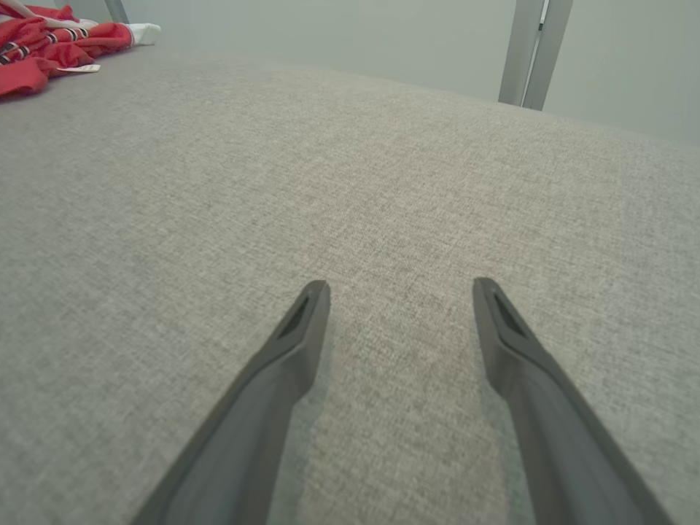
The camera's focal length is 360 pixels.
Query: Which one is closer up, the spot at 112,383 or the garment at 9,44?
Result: The spot at 112,383
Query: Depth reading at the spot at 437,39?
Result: 22.0 inches
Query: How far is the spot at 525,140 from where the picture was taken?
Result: 8.0 inches
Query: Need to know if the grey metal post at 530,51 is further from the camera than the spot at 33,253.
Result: Yes
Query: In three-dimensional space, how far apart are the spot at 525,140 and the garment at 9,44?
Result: 16.3 inches
